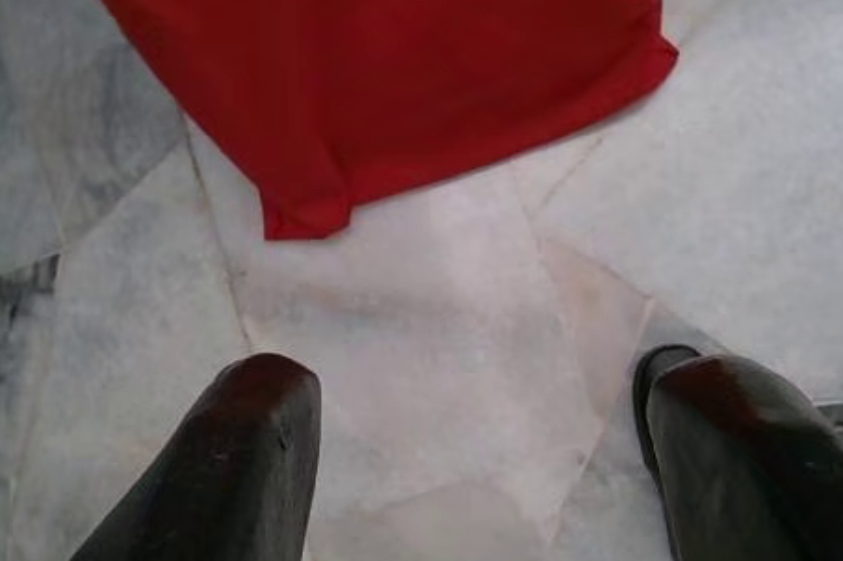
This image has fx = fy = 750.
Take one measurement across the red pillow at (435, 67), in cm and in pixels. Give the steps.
True size ≈ 39.1 cm
Endpoints: (153, 67), (671, 67)
Size in pixels = 671 − 153 = 518 px
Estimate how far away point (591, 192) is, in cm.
61.9
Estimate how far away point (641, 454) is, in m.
0.622
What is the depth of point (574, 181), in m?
0.621
